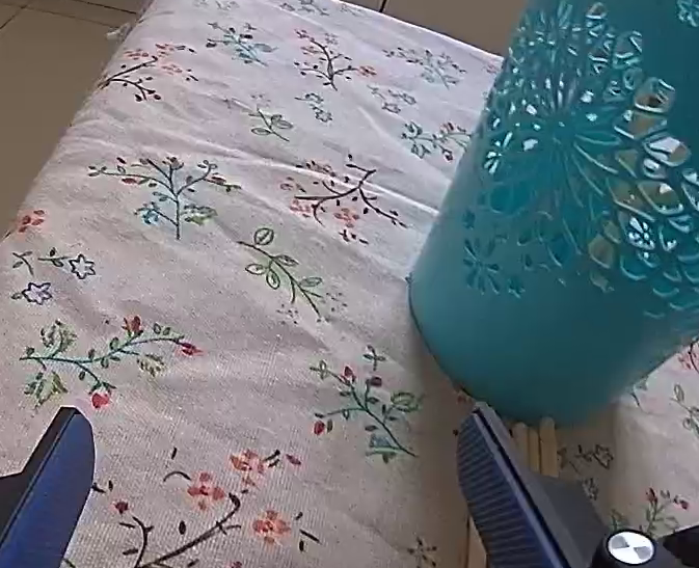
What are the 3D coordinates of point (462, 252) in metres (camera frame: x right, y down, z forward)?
(0.038, -0.010, 0.210)

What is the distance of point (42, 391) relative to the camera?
16.4 centimetres

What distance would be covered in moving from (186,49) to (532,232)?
21.2cm

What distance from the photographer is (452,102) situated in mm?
367

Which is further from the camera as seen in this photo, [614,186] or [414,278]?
[414,278]

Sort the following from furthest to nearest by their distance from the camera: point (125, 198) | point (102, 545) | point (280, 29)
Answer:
point (280, 29)
point (125, 198)
point (102, 545)

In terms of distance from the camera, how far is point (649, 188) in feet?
0.488

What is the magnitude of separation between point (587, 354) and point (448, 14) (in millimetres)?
1056

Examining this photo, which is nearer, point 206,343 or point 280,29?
point 206,343

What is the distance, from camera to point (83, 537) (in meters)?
0.143

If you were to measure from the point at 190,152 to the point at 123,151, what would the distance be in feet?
0.094

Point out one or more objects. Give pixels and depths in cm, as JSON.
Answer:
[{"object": "floral tablecloth", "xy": [194, 243], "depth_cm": 22.4}, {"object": "teal cut-out bucket", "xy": [639, 159], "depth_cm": 14.7}]

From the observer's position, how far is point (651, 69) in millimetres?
134

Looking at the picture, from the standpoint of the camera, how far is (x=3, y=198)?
2.479 feet

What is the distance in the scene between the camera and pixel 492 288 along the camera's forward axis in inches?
7.93

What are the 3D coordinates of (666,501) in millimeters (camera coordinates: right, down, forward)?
(128, 87, 223)

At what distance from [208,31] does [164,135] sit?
10.1 centimetres

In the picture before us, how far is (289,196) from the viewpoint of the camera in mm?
259
